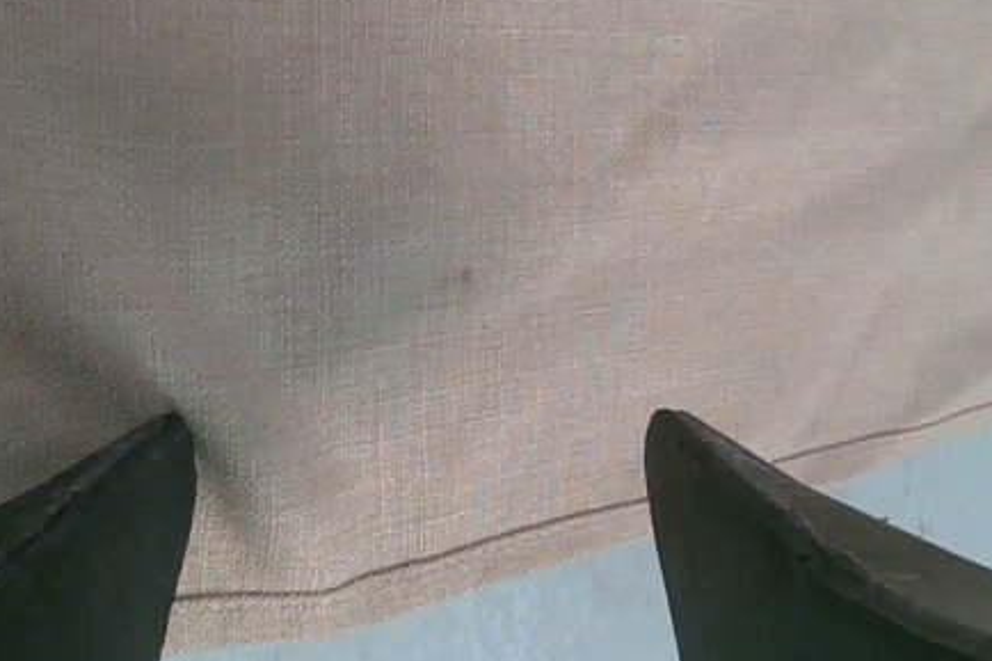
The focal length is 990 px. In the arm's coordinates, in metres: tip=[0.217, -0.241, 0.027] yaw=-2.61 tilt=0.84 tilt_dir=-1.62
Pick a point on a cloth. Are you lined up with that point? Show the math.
Cloth: at (412, 117)
Where the gripper would land if lowered vertically: (336, 398)
Offset right in the image ≈ 0.015 m
Offset up in the image ≈ 0.047 m
Image right, in the arm's axes = (cos(yaw), sin(yaw)) = (cos(-2.61), sin(-2.61)) = (-0.862, -0.507)
Image up, in the arm's axes = (-sin(yaw), cos(yaw)) = (0.507, -0.862)
Move = offset right × image right + offset up × image up = 0.015 × (-0.862, -0.507) + 0.047 × (0.507, -0.862) = (0.011, -0.048) m
Target = tip + move = (0.217, -0.241) + (0.011, -0.048) = (0.228, -0.289) m
Distance to move = √(0.011² + (-0.048)²) = 0.049 m
Lined up (within 0.02 m)? 0.049 ≥ 0.02, so no
